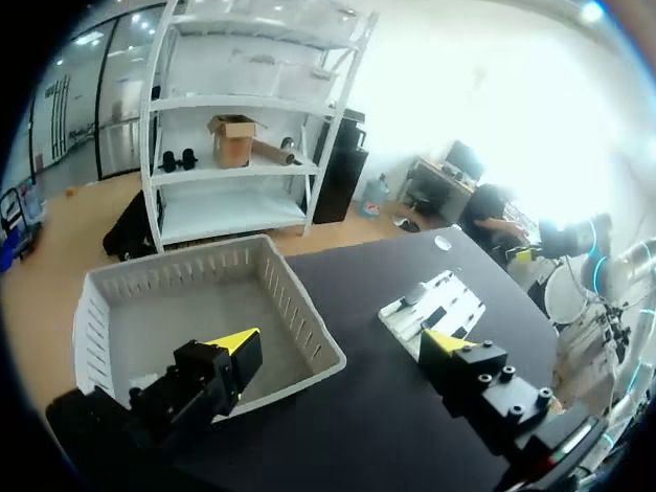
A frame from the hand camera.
Prompt: Can you tell how far pixel (x=231, y=296) is from the camera? Use centimeters. Format: JSON
Response: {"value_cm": 33.7}

Prompt: What's the camera's distance to pixel (x=402, y=417)? Use centimeters. Format: JSON
Response: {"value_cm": 23.0}

Prompt: closest to cam between pixel (x=308, y=88) and pixel (x=442, y=148)? Format: JSON
Response: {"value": "pixel (x=308, y=88)"}

Prompt: Tell me by how much pixel (x=385, y=121) is farther from the camera than pixel (x=457, y=311). Use centimeters. Format: JSON
Response: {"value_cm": 154.3}

Prompt: Estimate depth: pixel (x=424, y=162). Use centimeters. Format: JSON
Response: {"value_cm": 232.2}

